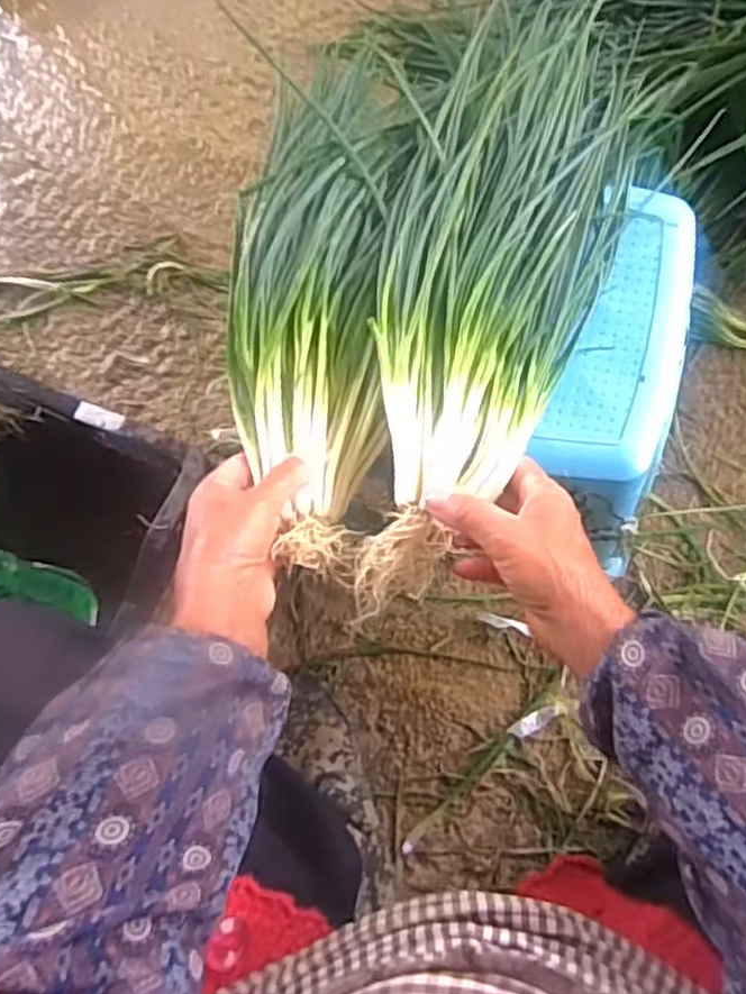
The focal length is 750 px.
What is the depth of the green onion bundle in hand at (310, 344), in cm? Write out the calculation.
Opposite edges: (320, 62), (303, 568)
Real size ≈ 32.9 cm
Size in the image = √((320 − 303)² + (568 − 62)²) = 506 px
Distance = focal length × real size ÷ size in the image = 750 × 32.9 ÷ 506 = 48.8 cm
